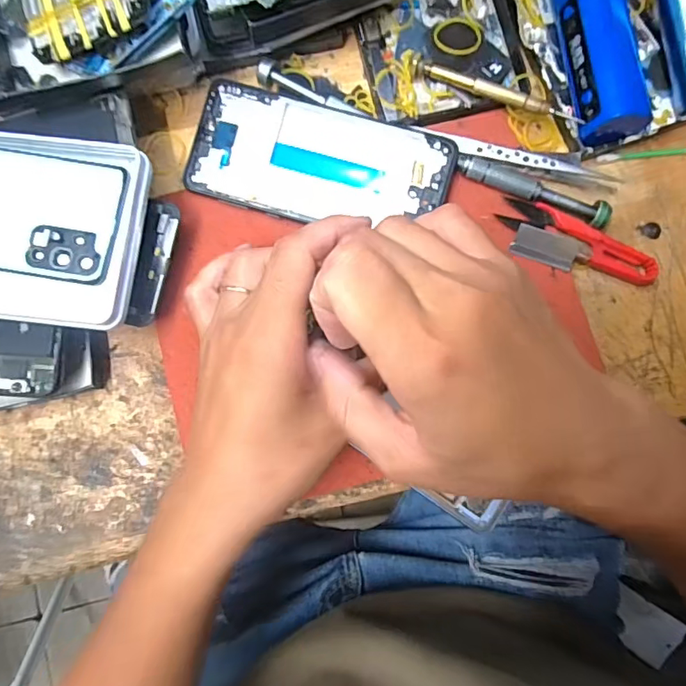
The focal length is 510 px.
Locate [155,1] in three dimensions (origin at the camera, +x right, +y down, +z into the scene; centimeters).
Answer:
(-10.0, -18.2, 27.0)

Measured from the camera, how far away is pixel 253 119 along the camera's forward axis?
1.030ft

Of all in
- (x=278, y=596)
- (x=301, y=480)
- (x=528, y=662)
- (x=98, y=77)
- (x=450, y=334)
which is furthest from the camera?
(x=278, y=596)

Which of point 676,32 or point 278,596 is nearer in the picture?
point 676,32

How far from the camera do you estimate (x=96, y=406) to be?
30.5 cm

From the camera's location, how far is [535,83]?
32.5cm

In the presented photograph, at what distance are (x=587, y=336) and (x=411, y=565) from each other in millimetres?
248

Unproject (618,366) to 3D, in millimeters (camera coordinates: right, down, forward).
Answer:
(168, 15, 309)

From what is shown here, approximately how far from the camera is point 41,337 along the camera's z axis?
0.951ft

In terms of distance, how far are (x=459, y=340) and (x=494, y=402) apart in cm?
2.7

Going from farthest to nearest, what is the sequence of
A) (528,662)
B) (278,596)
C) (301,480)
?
(278,596) → (528,662) → (301,480)

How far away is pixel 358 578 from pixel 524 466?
29.3 cm

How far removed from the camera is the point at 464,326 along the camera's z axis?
0.583 feet

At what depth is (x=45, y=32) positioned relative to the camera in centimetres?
26.6

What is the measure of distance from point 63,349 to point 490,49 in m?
0.324

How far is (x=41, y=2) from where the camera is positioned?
266mm

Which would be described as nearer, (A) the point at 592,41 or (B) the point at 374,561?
(A) the point at 592,41

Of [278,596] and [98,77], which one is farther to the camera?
[278,596]

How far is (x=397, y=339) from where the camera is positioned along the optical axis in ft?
0.565

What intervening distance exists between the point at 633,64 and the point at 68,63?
1.040 feet

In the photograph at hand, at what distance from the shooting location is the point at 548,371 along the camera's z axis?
19.1 centimetres

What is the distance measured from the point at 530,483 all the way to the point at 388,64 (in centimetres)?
27.4

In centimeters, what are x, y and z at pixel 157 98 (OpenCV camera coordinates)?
(-12.0, -15.8, 32.8)
